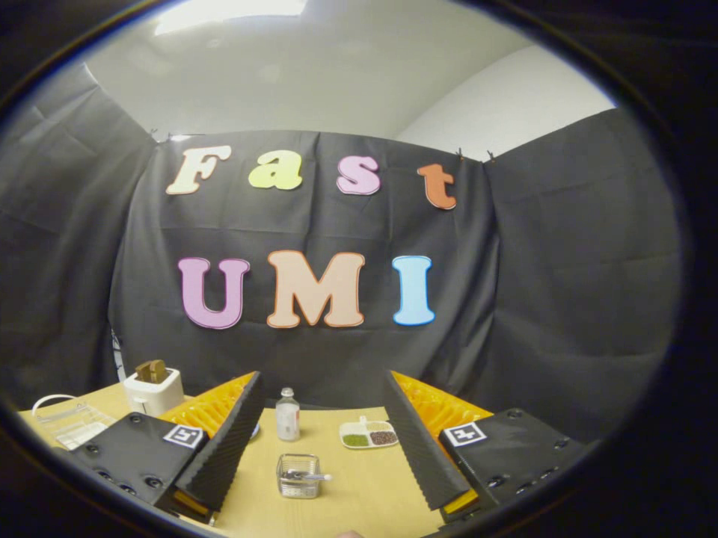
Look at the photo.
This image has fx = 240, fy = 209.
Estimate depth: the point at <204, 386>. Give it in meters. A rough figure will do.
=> 0.72 meters.
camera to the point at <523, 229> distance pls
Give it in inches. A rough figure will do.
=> 37 inches.
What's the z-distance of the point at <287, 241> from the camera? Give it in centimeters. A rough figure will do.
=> 93 centimeters.
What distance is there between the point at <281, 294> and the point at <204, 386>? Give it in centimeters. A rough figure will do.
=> 56 centimeters.
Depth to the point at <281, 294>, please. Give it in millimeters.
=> 874 millimeters.
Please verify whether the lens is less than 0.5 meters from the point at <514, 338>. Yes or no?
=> No.
